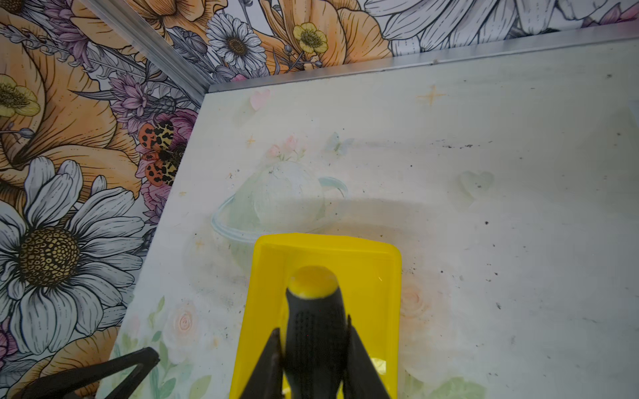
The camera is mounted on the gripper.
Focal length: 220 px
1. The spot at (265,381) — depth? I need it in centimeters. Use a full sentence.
The camera sees the spot at (265,381) at a depth of 6.5 centimeters.
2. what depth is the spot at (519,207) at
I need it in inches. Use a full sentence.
From where the picture was taken, the spot at (519,207) is about 9.8 inches away.
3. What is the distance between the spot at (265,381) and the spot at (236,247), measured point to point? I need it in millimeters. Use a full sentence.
Measured point to point, the spot at (265,381) and the spot at (236,247) are 358 millimeters apart.
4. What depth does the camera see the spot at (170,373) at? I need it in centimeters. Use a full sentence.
Seen from the camera, the spot at (170,373) lies at a depth of 38.9 centimeters.
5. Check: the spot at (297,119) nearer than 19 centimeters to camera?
nope
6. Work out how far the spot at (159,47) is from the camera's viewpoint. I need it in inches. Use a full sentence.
Measured from the camera, the spot at (159,47) is 19.8 inches away.
